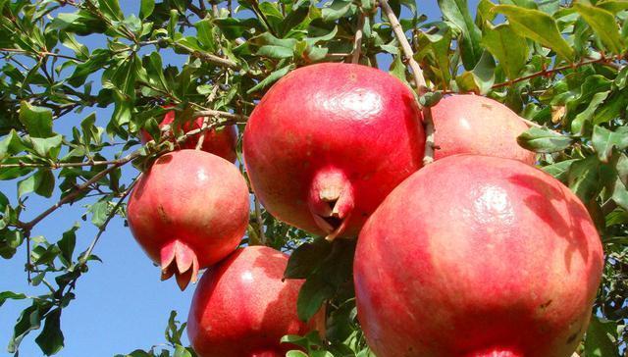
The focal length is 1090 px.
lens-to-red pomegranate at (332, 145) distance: 55 centimeters
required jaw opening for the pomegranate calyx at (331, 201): 2 centimeters
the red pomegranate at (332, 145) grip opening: 10 centimeters
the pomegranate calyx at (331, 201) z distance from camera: 55 centimeters
